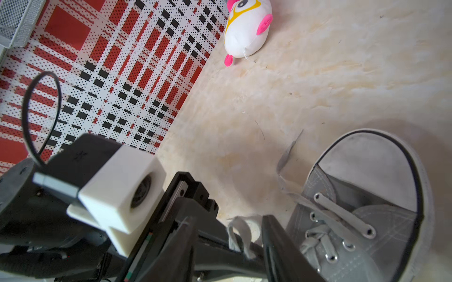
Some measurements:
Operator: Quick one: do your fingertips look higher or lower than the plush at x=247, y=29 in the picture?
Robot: lower
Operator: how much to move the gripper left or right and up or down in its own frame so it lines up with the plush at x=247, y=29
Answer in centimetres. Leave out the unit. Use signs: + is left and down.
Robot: [-3.7, -13.0]
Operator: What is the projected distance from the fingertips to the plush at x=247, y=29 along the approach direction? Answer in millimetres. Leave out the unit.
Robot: 319
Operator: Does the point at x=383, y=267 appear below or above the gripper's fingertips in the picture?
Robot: below
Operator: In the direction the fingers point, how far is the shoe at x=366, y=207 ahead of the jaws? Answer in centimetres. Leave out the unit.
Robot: 2.7
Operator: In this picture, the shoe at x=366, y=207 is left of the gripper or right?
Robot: right
